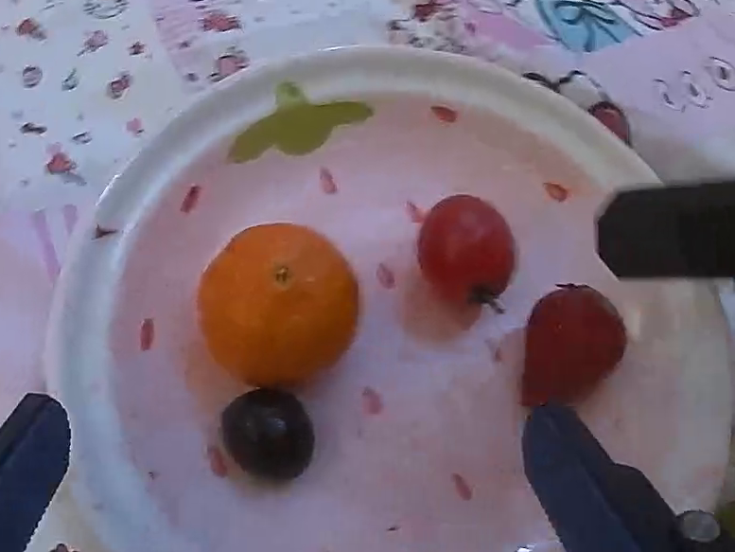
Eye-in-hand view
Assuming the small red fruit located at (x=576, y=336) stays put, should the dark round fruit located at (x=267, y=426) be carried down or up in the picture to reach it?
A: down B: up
B
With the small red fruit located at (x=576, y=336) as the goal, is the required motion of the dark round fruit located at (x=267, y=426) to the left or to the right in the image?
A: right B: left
A
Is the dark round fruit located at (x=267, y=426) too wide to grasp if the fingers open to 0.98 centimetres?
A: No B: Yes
B
